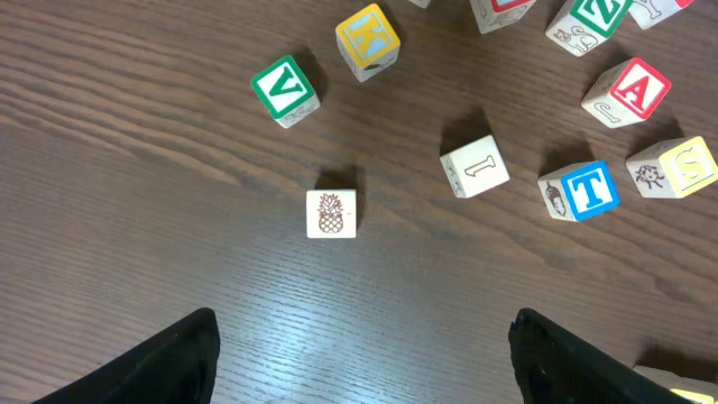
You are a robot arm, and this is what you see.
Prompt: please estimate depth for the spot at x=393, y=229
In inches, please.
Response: Around 10.0in.

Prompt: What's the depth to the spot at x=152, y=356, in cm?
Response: Around 7.0cm.

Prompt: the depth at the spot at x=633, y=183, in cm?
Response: Around 25.2cm.

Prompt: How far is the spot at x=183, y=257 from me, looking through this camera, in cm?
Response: Around 25.5cm.

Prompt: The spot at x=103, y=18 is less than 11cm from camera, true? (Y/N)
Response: N.

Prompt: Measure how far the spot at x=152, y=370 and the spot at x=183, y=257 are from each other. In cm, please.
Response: Around 20.4cm.

